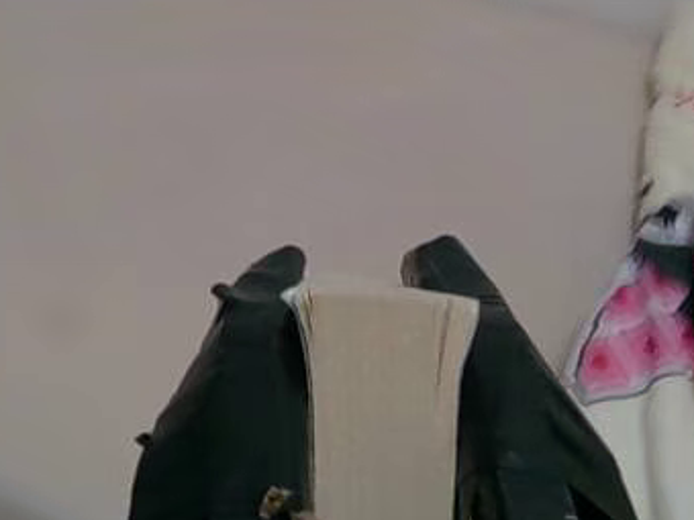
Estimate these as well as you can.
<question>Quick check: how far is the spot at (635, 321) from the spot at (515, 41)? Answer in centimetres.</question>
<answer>Measured point to point, the spot at (635, 321) and the spot at (515, 41) are 54 cm apart.</answer>
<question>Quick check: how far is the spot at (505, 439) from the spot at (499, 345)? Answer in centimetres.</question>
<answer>Measured point to point, the spot at (505, 439) and the spot at (499, 345) are 1 cm apart.</answer>
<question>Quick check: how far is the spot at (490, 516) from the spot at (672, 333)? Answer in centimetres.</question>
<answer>Measured point to point, the spot at (490, 516) and the spot at (672, 333) are 42 cm apart.</answer>
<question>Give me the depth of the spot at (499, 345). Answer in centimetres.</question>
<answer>The spot at (499, 345) lies at roughly 8 cm from the camera.</answer>
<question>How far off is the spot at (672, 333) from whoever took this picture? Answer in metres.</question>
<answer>The spot at (672, 333) has a depth from the camera of 0.45 m.</answer>
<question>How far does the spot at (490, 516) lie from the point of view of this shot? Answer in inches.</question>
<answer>Along the camera's viewing axis, the spot at (490, 516) is 3 in out.</answer>
